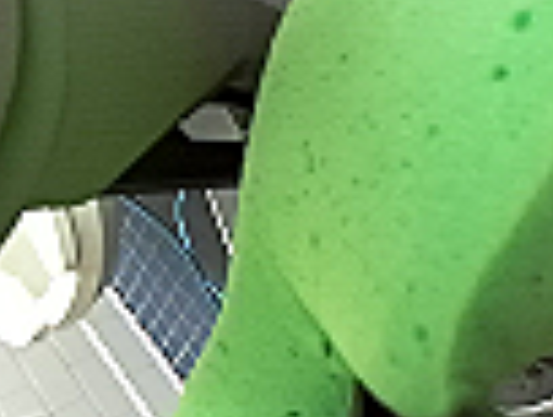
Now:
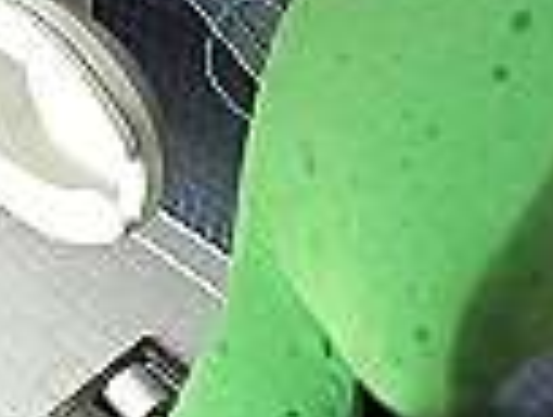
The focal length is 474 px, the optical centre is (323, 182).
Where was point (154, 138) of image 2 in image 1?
[99, 254]
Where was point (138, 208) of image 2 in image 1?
[58, 318]
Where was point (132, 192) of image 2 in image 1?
[57, 300]
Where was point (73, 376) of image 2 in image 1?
out of view
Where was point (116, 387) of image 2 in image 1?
out of view
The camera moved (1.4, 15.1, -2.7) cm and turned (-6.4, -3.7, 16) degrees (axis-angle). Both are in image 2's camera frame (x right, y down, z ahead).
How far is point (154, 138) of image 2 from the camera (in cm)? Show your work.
In image 1: (99, 254)
Lens distortion: small
Without the rotation = (99, 254) rotated by (6.4, 3.7, -16) degrees = (158, 252)
Disparity in y = 252 - 138 = 114 px
Pixels from centre = 252 - 182 = 70 px
Depth = (focal length × move down - pixels from centre × move ahead) / disparity = (474 × 15.1 - 70 × (-2.7)) / 114 = (7157.4 - (-189)) / 114 = 7346.4 / 114 = 64.4 cm
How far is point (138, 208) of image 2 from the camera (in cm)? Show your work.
In image 1: (58, 318)
Lens distortion: small
Without the rotation = (58, 318) rotated by (6.4, 3.7, -16) degrees = (141, 319)
Disparity in y = 319 - 208 = 111 px
Pixels from centre = 319 - 182 = 137 px
Depth = (focal length × move down - pixels from centre × move ahead) / disparity = (474 × 15.1 - 137 × (-2.7)) / 111 = (7157.4 - (-369.9)) / 111 = 7527.3 / 111 = 67.8 cm
